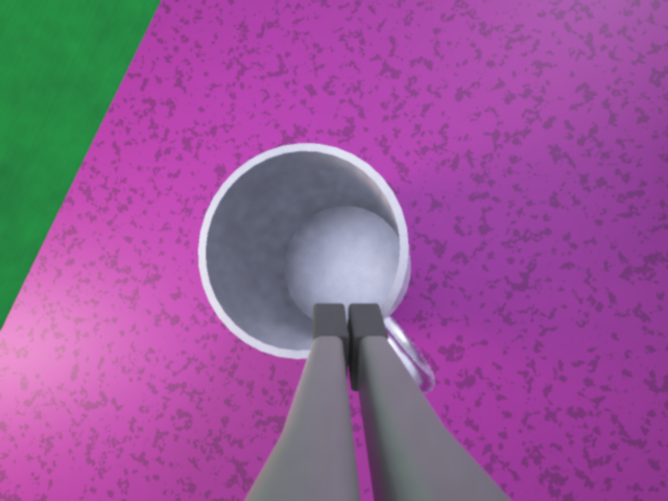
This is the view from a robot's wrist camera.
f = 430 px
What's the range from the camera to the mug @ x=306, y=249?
10.7 inches
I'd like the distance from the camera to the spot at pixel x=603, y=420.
9.3 inches
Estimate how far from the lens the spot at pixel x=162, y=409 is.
11.1 inches
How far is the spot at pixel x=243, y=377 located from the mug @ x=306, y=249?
3.6 inches
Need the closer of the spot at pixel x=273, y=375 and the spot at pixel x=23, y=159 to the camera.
The spot at pixel x=273, y=375
